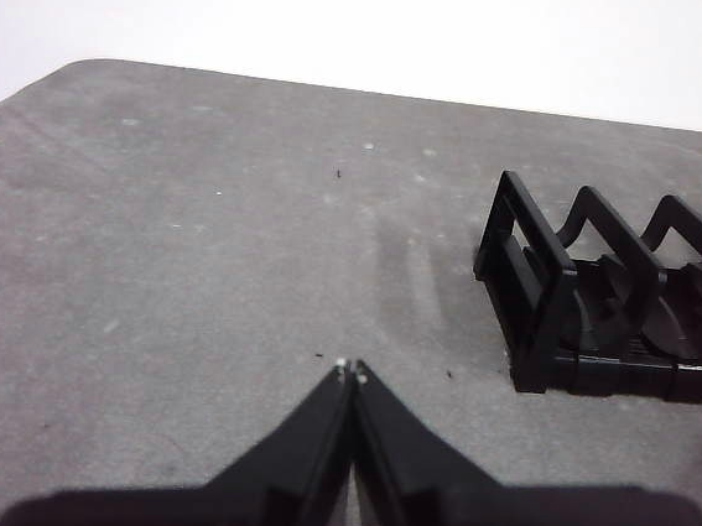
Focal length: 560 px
Q1. The point at x=239, y=313 and the point at x=524, y=77: distance (centimeters)? Digits only.
A1. 55.9

Q2. Check whether the point at x=343, y=254 lies at a greater depth than the point at x=115, y=360. Answer yes or no.
A2. yes

Q3. Give me the depth of the point at x=661, y=348. (in centimeters) Digits only.
A3. 30.2

Q4. What's the as-the-crow-flies distance from the point at x=343, y=254 to the point at x=299, y=282 (centimeters)? Digits only.
A4. 4.7

